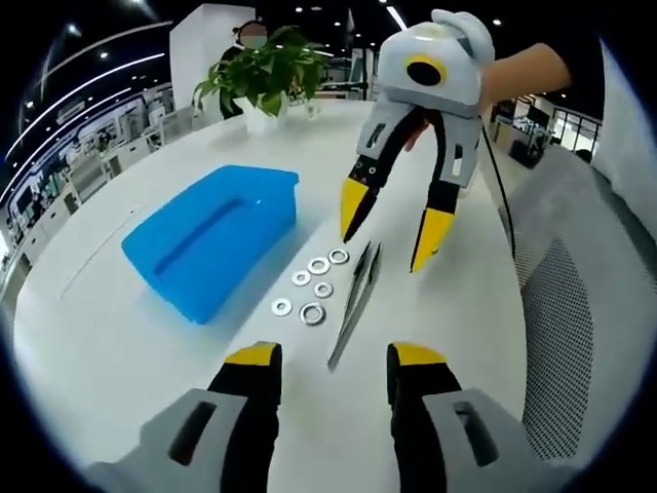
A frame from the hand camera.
- In this picture, how far from the camera is the washers at column 313, row 315?
- about 0.154 m
- Find the distance between the tweezers at column 354, row 293 and the washers at column 313, row 315.
- about 0.037 m
- What's the camera's distance to the point at column 389, row 88?
- about 0.126 m
- is the tweezers at column 354, row 293 more distant from the lens than the point at column 434, row 92
- yes
- At what distance from the camera does the container at column 210, row 241 appear?
- about 0.209 m
- Let me know the depth of the point at column 159, row 220.
- about 0.175 m
